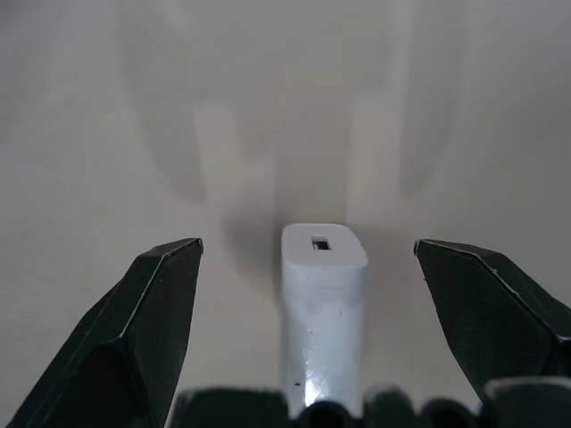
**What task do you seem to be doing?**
Lining up to grasp a white object

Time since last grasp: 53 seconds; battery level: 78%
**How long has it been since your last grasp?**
53 seconds

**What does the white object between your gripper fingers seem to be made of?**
It seems to be made of smooth, slightly shiny plastic.

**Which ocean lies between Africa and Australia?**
The Indian Ocean lies between Africa and Australia.

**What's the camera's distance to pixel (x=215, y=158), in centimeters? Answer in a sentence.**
It's 12 centimeters away.

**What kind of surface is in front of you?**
It is a plain, smooth, pale grey surface with soft shadows and reflections on it.

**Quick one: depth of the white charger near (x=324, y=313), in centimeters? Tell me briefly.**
Maybe 9 centimeters.

